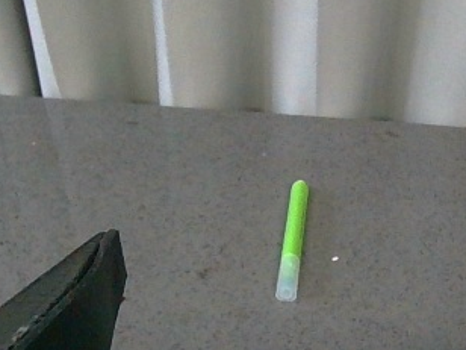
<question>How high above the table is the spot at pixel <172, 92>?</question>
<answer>About 28 millimeters</answer>
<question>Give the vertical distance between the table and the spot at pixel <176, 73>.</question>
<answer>About 53 millimeters</answer>
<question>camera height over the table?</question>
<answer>About 337 millimeters</answer>
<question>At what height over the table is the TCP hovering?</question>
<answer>About 268 millimeters</answer>
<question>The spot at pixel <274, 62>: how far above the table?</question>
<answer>About 63 millimeters</answer>
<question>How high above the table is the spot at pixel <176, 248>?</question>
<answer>About 0 millimeters</answer>
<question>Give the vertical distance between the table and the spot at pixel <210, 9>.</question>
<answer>About 125 millimeters</answer>
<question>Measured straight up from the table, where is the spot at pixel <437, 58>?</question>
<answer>About 86 millimeters</answer>
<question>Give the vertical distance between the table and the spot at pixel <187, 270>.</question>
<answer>About 0 millimeters</answer>
